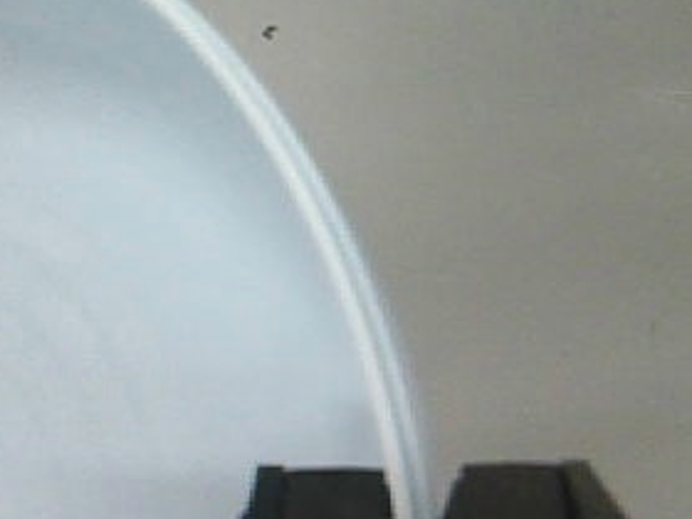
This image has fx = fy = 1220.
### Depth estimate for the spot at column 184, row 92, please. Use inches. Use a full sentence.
The depth of the spot at column 184, row 92 is 5.5 inches.

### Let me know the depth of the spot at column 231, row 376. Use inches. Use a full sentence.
The camera sees the spot at column 231, row 376 at a depth of 5.6 inches.

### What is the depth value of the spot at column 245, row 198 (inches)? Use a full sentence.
Measured from the camera, the spot at column 245, row 198 is 5.6 inches away.

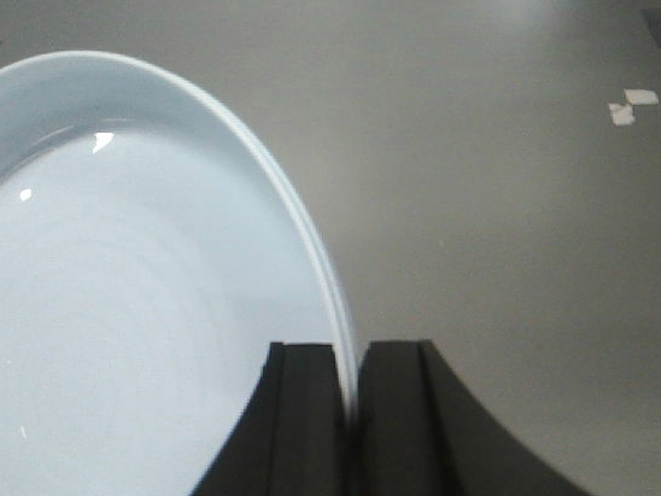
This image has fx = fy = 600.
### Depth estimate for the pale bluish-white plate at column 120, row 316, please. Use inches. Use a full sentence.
The depth of the pale bluish-white plate at column 120, row 316 is 6.7 inches.

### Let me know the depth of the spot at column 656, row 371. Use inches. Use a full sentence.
The camera sees the spot at column 656, row 371 at a depth of 40.8 inches.

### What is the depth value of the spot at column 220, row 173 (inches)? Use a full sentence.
Measured from the camera, the spot at column 220, row 173 is 6.2 inches away.

